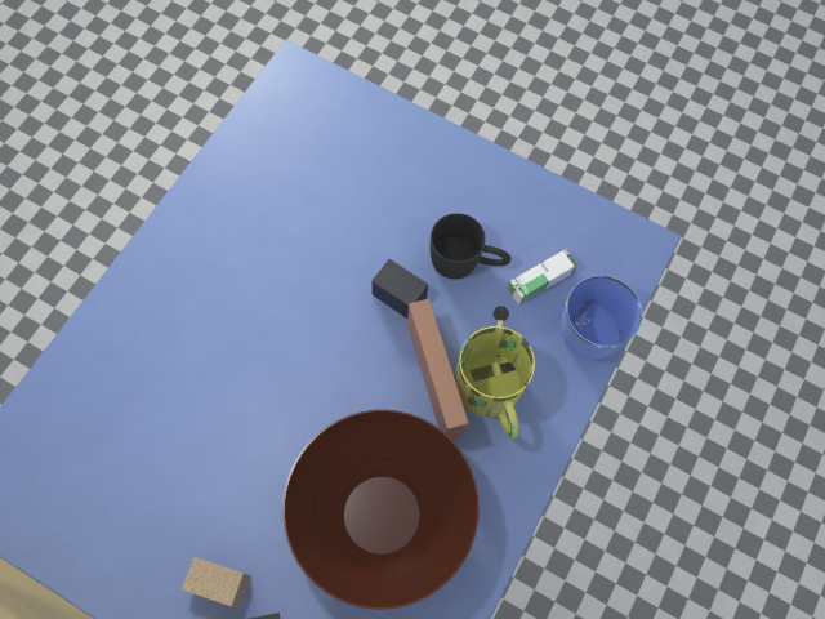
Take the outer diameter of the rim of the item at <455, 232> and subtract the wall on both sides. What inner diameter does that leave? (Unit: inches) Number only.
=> 2.8
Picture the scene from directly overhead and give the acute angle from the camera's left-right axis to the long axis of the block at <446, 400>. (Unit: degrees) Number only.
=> 74
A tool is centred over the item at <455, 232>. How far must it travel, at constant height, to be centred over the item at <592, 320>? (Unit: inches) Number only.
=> 8.4
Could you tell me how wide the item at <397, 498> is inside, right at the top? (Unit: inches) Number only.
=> 8.8
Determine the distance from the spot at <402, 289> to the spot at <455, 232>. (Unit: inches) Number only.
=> 5.2
